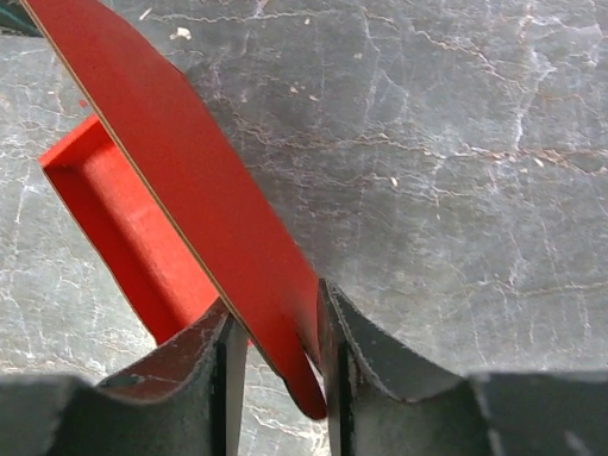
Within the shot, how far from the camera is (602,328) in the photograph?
0.219m

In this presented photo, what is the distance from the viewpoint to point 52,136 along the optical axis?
248mm

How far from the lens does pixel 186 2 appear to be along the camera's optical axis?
233 millimetres

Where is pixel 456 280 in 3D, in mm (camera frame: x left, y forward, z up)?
(-73, 226, -25)

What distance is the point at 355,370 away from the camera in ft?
0.259

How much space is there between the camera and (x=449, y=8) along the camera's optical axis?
0.712 ft

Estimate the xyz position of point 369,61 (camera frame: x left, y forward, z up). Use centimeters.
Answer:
(-3.1, 22.4, 7.9)

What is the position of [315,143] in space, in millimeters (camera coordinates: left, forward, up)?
(-6, 230, 41)

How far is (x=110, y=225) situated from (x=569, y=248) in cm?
22.5

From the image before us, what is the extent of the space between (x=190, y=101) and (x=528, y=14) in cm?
15.6

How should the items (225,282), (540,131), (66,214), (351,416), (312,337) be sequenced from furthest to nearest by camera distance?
1. (66,214)
2. (540,131)
3. (312,337)
4. (225,282)
5. (351,416)

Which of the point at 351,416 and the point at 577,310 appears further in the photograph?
the point at 577,310

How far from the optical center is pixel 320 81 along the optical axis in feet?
0.745

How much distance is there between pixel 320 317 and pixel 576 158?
0.157m

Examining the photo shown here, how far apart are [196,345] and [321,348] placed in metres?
0.044

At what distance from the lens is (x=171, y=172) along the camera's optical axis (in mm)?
127

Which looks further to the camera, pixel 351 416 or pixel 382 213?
pixel 382 213

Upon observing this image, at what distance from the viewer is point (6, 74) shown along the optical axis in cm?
24.9

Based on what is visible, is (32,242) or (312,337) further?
(32,242)

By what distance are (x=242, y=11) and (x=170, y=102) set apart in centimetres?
9.1

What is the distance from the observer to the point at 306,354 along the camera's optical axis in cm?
13.3

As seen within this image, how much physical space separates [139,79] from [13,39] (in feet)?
0.502

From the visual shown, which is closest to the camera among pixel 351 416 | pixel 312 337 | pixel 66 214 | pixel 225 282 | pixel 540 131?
pixel 351 416
